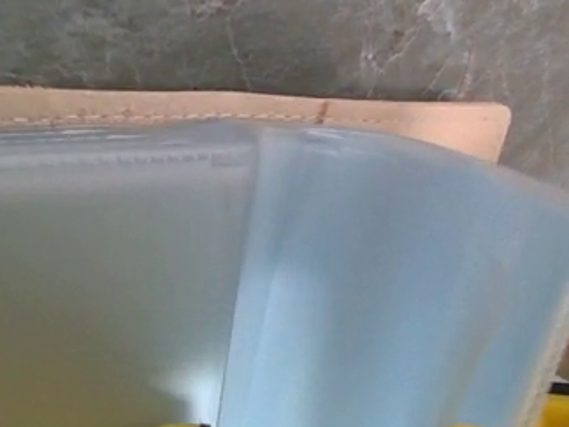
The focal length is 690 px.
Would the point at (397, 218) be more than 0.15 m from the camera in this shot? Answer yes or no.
No.
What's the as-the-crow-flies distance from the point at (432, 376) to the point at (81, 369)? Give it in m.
Approximately 0.05 m.
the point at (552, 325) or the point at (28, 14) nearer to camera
The point at (28, 14).
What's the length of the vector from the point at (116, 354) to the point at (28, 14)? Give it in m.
Approximately 0.04 m.
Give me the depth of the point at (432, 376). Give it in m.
Approximately 0.10 m.
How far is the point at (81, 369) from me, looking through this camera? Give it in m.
Approximately 0.08 m.
